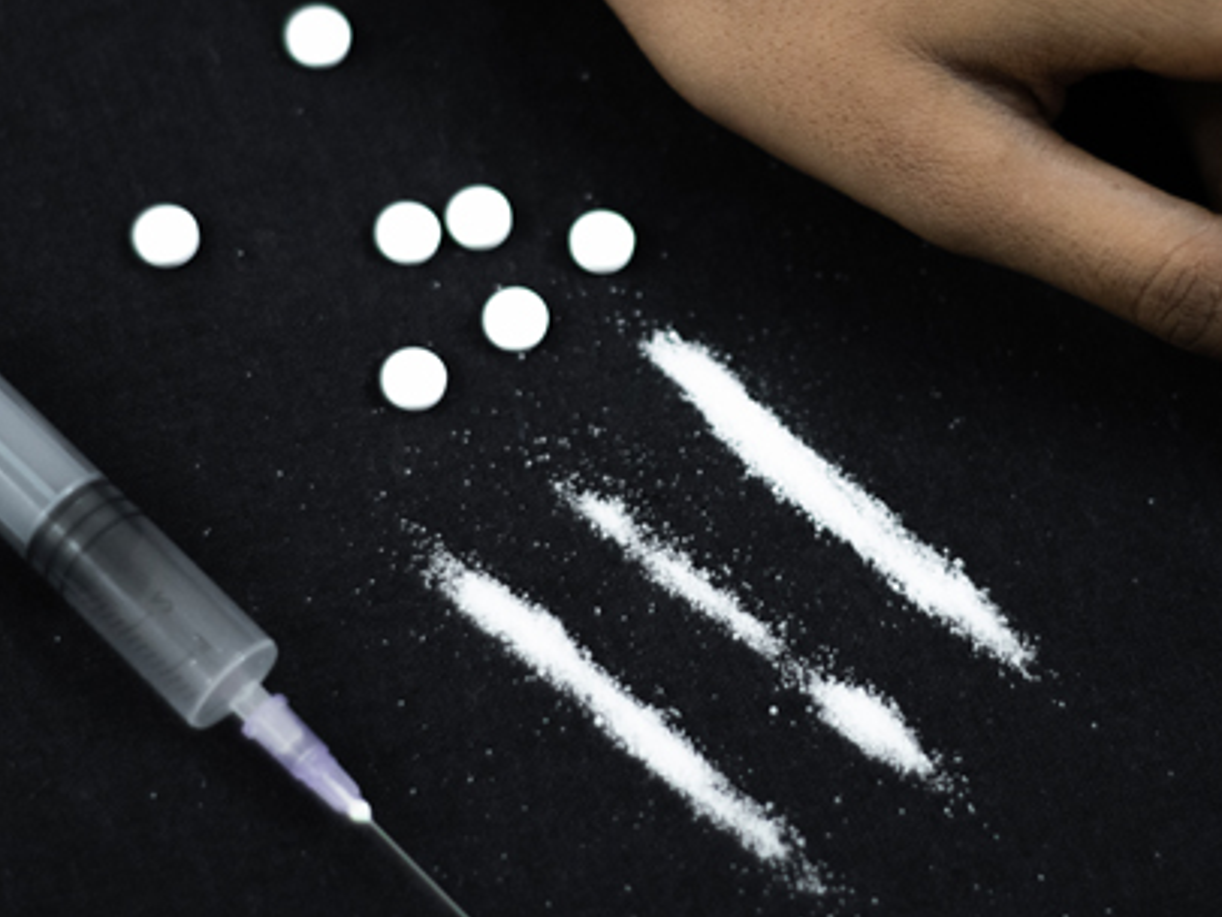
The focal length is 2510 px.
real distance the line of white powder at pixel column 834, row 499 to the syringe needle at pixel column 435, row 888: 6.4 centimetres
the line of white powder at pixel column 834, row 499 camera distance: 29.7 centimetres
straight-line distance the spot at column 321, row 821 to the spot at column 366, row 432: 4.5 centimetres
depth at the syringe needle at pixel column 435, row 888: 27.8 centimetres
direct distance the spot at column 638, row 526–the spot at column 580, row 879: 4.1 centimetres
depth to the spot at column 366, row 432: 29.6 centimetres
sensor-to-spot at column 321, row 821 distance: 28.0 centimetres
